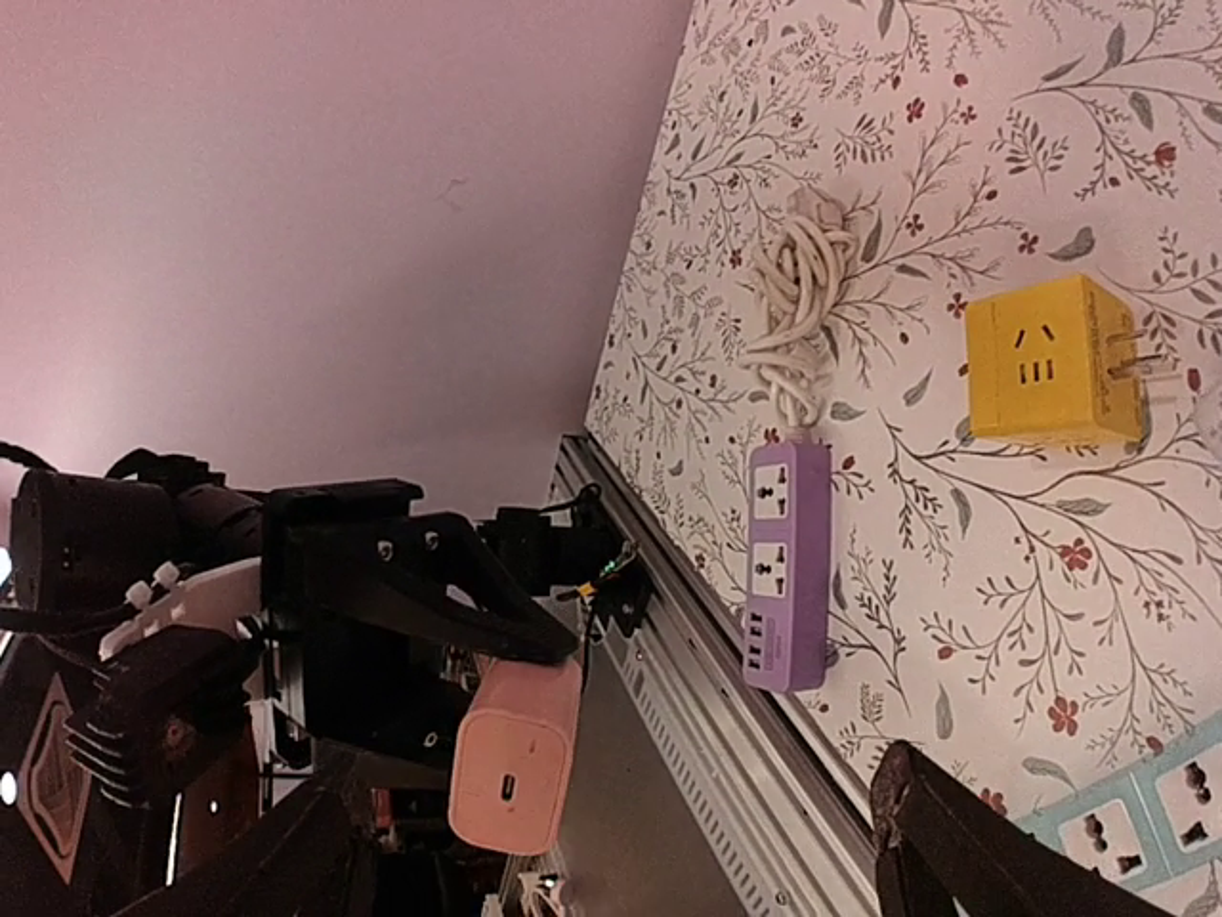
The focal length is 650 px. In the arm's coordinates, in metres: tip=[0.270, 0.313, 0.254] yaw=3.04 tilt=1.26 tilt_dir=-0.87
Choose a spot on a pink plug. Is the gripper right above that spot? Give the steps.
Pink plug: at (516, 755)
Where the gripper would land: (1172, 643)
Offset right in the picture ≈ -0.056 m
Offset up in the picture ≈ -0.003 m
Picture right, in the arm's axes = (cos(yaw), sin(yaw)) = (cos(3.04), sin(3.04)) = (-0.995, 0.101)
Picture up, in the arm's axes = (-sin(yaw), cos(yaw)) = (-0.101, -0.995)
Move = offset right × picture right + offset up × picture up = -0.056 × (-0.995, 0.101) + (-0.003) × (-0.101, -0.995) = (0.056, -0.003) m
Goal = tip + move = (0.270, 0.313) + (0.056, -0.003) = (0.326, 0.310) m
Distance to move = √(0.056² + (-0.003)²) = 0.056 m
Lined up (within 0.02 m)? 0.056 ≥ 0.02, so no
